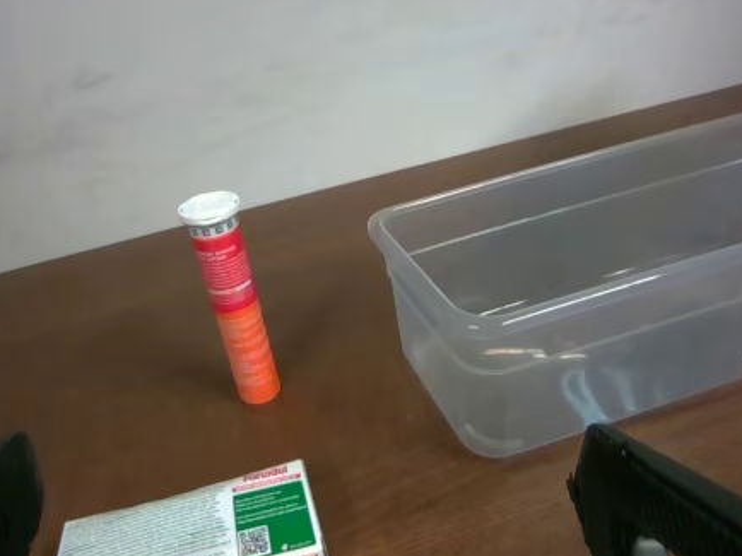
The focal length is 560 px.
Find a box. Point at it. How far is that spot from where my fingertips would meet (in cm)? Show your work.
Where the fingertips would meet: pixel (307, 458), depth ≈ 9.5 cm
Box: pixel (194, 526), depth ≈ 25.2 cm
Ahead = object depth - fingertip depth = 25.2 - 9.5 = 15.7 cm
Right of the fingertips ≈ -5.3 cm
Down from the fingertips ≈ 8.7 cm
Straight-line distance = √(ahead² + right² + down²) = √(15.7² + (-5.3)² + 8.7²) = 18.7 cm
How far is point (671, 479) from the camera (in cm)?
7.2
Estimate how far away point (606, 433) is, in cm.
8.8
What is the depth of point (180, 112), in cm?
58.3
